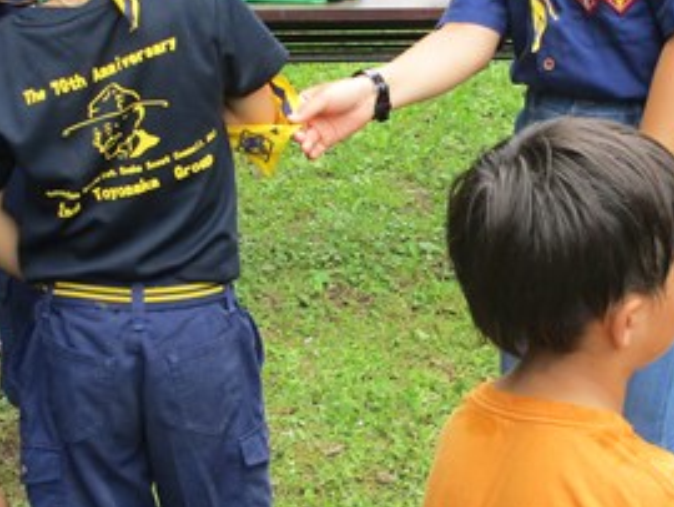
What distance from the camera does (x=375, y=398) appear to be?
13.4ft

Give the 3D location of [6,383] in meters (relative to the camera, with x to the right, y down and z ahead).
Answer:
(-0.62, 0.24, 2.67)

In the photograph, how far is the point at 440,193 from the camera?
5534 millimetres

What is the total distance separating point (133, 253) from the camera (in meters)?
2.23

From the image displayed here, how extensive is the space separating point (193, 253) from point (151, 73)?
302 millimetres

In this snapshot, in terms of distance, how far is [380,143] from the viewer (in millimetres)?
6034

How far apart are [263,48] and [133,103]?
0.77ft

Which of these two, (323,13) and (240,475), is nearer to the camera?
(240,475)

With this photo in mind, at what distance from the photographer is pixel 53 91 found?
2.11 meters

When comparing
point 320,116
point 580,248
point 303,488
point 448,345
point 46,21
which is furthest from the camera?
point 448,345

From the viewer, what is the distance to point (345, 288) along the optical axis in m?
4.80

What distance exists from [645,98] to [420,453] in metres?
1.62

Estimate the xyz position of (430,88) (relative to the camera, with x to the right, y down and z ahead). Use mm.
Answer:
(174, -307, 2619)

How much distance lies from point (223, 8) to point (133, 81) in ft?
0.62

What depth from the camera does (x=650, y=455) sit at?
165 cm

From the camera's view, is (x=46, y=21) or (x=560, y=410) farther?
(x=46, y=21)

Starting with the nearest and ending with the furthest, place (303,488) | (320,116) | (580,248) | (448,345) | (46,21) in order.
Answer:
(580,248), (46,21), (320,116), (303,488), (448,345)

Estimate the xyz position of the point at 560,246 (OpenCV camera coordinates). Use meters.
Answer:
(0.26, -0.01, 1.63)

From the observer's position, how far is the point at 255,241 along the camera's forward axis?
5.14m

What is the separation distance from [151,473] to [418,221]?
9.81 feet

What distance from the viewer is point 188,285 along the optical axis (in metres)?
2.28

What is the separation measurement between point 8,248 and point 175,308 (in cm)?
29
